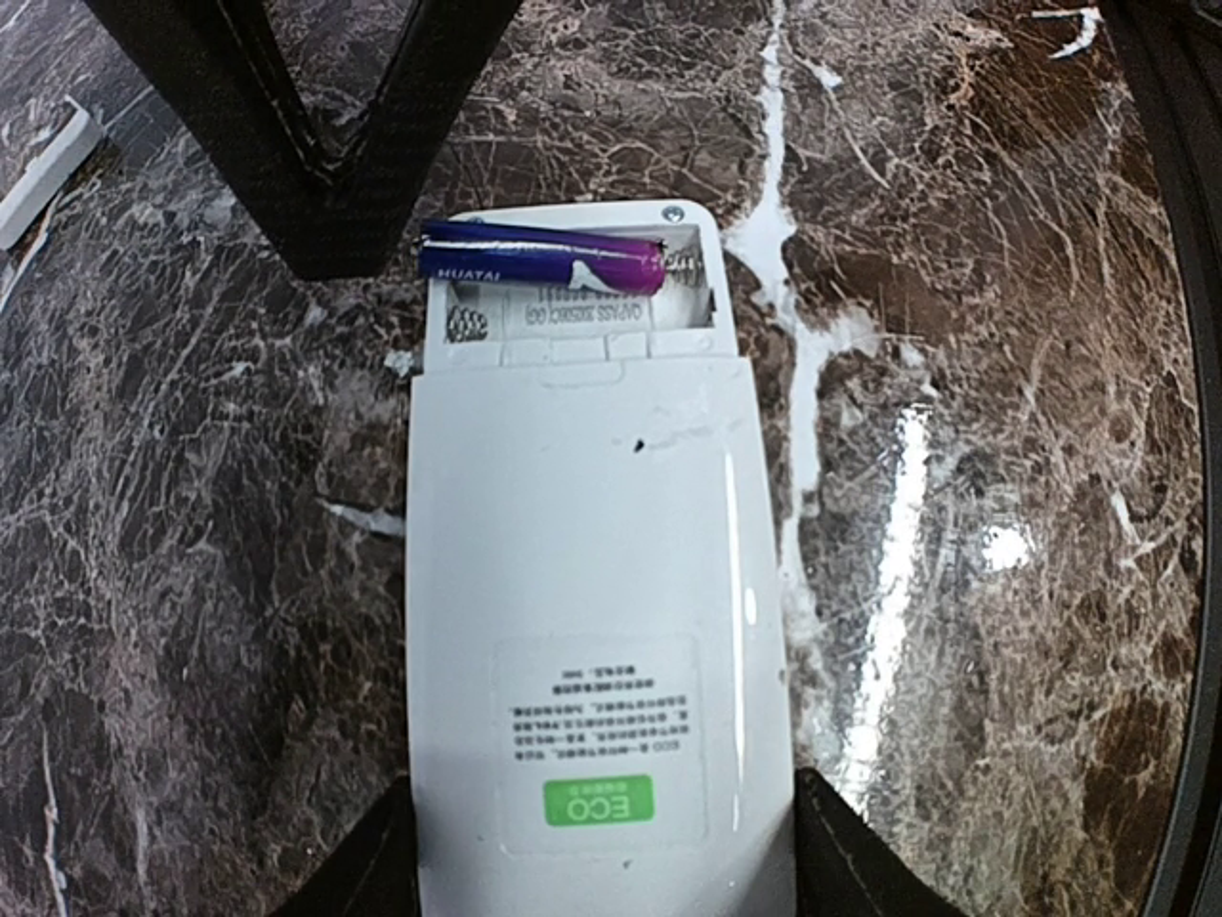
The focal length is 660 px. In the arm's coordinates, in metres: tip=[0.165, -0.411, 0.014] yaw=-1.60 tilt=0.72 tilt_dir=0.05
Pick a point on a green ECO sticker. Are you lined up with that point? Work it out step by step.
Green ECO sticker: pixel (604, 801)
Spot straight below the gripper: (610, 808)
Offset right in the picture ≈ 0.000 m
Offset up in the picture ≈ 0.004 m
Picture right, in the arm's axes = (cos(yaw), sin(yaw)) = (cos(-1.60), sin(-1.60)) = (-0.029, -1.000)
Picture up, in the arm's axes = (-sin(yaw), cos(yaw)) = (1.000, -0.029)
Move = offset right × picture right + offset up × picture up = 0.000 × (-0.029, -1.000) + 0.004 × (1.000, -0.029) = (0.004, 0.000) m
Target = tip + move = (0.165, -0.411) + (0.004, 0.000) = (0.169, -0.411) m
Distance to move = √(0.004² + 0.000²) = 0.004 m
Lined up (within 0.02 m)? 0.004 < 0.02, so yes
